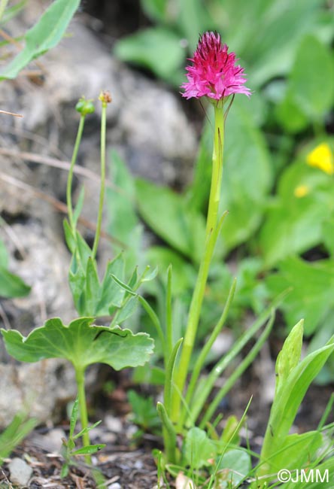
**Depth reading at the broad green leaf seen at (243, 177)? No need to be exact.**
~47 centimeters

**Which one is farther, camera-wise: the small white pebble seen at (19, 472) or the point at (141, 67)?**
the point at (141, 67)

**Which sits closer to the camera, the point at (157, 66) or the point at (295, 271), in this frame?**
the point at (295, 271)

